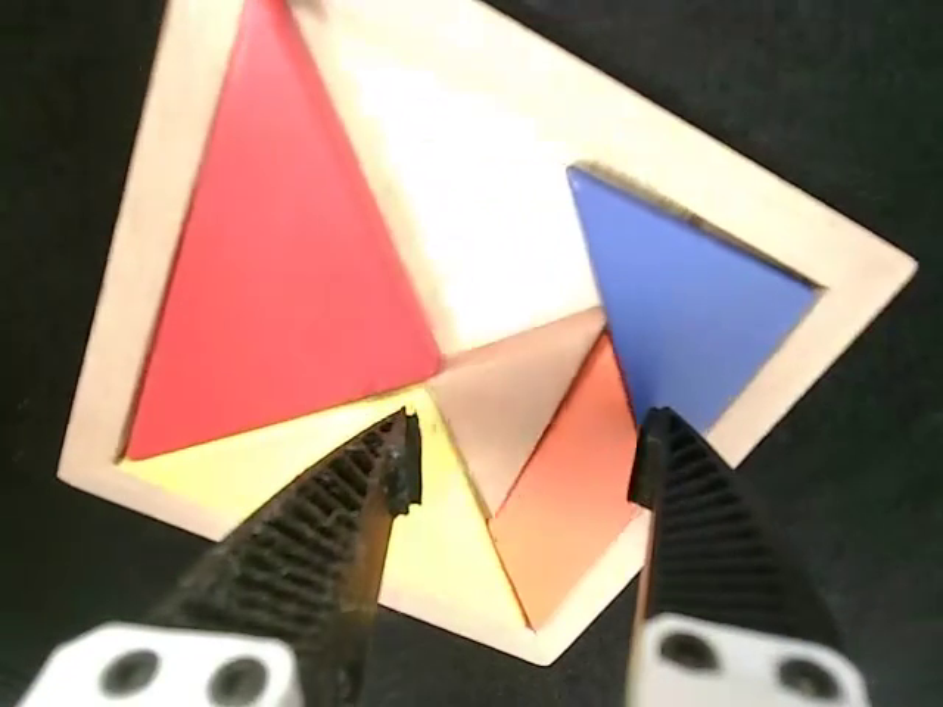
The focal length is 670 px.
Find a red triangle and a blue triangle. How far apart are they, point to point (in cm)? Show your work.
Red triangle: pixel (292, 317), depth: about 12.3 cm
Blue triangle: pixel (699, 310), depth: about 11.9 cm
Gap in the image plane: about 7.3 cm
Depth gap = 12.3 - 11.9 = 0.4 cm
Straight-line distance = sqrt(gap in the image plane^2 + depth gap^2) = sqrt(7.3^2 + 0.4^2) = 7.3 cm
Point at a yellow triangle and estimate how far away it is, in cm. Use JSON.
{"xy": [444, 575], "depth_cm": 15.2}
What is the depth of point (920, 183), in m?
0.11
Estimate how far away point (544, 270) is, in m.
0.12
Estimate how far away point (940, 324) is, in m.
0.13
